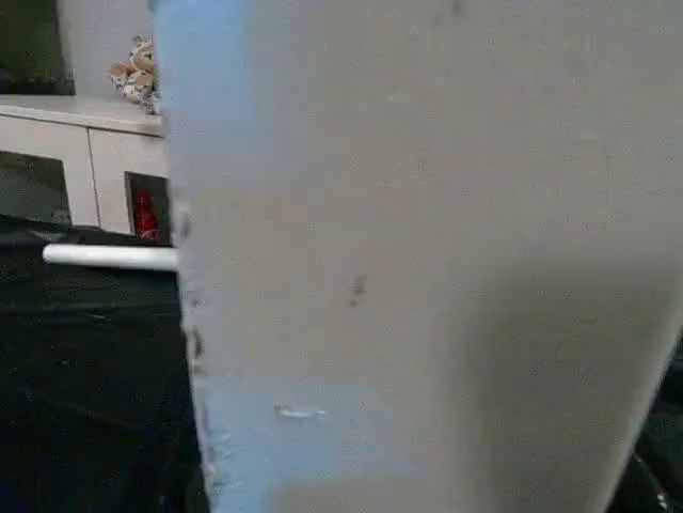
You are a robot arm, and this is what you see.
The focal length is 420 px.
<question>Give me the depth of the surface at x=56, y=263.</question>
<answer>Around 517 mm.</answer>
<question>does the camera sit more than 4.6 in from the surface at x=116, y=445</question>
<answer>yes</answer>
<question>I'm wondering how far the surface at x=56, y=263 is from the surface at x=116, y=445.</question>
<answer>About 330 mm.</answer>
